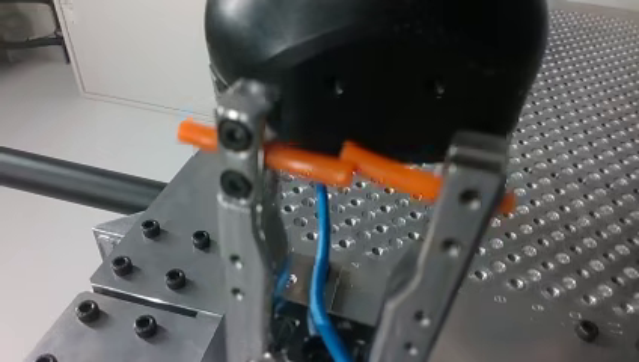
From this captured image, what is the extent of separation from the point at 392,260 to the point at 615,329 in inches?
4.79

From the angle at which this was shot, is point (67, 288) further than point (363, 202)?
Yes

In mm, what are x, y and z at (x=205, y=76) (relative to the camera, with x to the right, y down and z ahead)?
(-392, -392, 1513)

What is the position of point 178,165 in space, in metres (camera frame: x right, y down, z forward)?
(-0.455, -0.094, 1.429)

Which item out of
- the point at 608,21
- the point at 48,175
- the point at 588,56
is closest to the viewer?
the point at 48,175

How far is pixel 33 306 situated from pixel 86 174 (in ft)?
2.89

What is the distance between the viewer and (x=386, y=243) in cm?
27.9

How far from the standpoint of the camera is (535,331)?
239 millimetres

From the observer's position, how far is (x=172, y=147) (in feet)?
4.91

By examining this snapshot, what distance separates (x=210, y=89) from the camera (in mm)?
1540

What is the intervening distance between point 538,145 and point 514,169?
49 millimetres

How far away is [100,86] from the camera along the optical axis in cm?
163.7

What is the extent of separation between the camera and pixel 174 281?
0.776 ft

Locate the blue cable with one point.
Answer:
(320, 249)

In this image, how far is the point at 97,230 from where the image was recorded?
11.38 inches

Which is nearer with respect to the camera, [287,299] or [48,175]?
[287,299]

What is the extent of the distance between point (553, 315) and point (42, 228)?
129.0 cm

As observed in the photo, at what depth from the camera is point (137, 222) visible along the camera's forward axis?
274 millimetres
